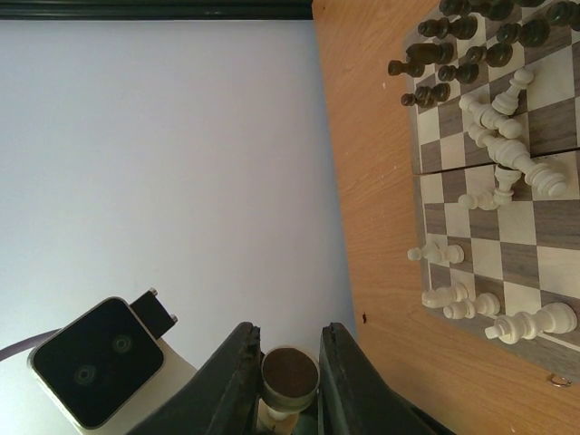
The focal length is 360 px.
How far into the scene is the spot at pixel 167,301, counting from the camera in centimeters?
64.0 cm

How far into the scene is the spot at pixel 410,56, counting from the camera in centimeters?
29.0 cm

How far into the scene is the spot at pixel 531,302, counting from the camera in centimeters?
24.1 cm

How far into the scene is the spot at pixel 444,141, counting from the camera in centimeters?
31.3 cm

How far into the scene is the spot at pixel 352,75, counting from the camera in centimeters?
54.9 cm

